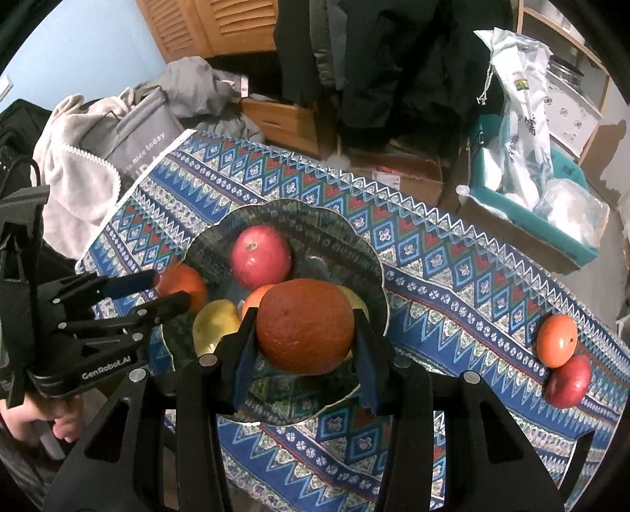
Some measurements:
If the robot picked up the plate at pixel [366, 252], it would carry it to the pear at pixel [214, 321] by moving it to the left in the frame.
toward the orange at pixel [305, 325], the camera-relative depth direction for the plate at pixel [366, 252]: closer
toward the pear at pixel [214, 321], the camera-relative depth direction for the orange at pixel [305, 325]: farther
